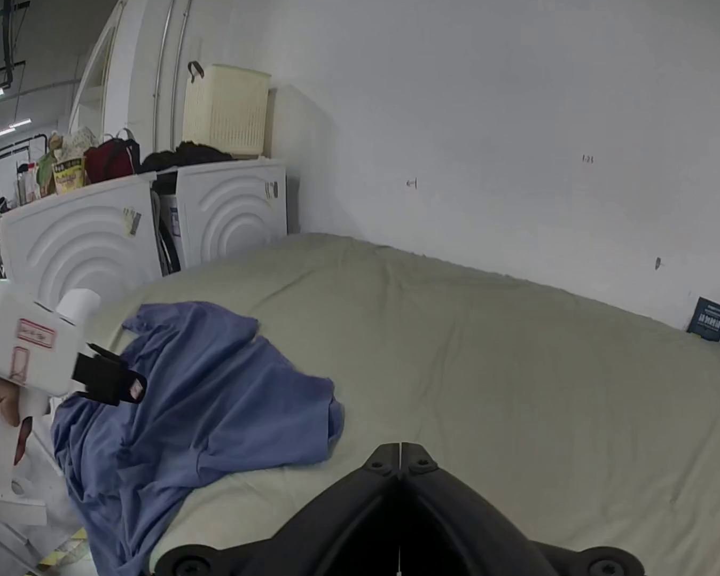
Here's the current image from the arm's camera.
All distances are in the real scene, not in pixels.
Between the point at 594,138 and the point at 492,63, what's the distance? Answer in a sentence.
It comes to 45.2 cm.
Ranking the basket at 227,107 and the point at 470,316 by distance from the camera, which comes out farther? Answer in a sentence.
The basket at 227,107 is more distant.
Relative to the camera, is the shirt at 220,396 nearer than the point at 555,140? (yes/no)
Yes
What's the distance between the basket at 227,107 and the shirt at 220,396? Tell me briefly.
137.0 cm
So how far away from us is the point at 177,249 in this picture? Answer in a sentence.
It's roughly 104.1 cm from the lens.
